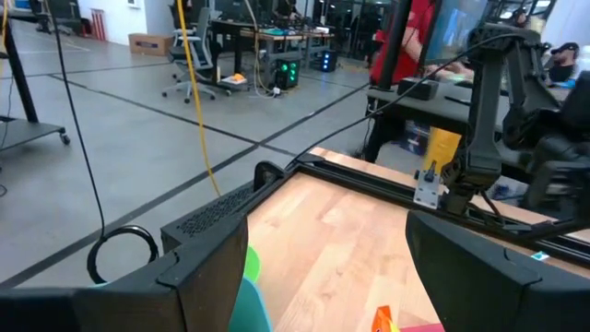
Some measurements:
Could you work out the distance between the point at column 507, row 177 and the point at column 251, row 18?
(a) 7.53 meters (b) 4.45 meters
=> (b)
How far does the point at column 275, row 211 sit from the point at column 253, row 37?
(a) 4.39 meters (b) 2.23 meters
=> (a)
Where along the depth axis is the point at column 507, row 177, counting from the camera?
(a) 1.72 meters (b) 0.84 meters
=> (b)
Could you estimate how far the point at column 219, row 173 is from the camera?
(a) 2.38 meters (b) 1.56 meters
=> (a)
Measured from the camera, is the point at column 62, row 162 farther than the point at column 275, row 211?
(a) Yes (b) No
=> (a)
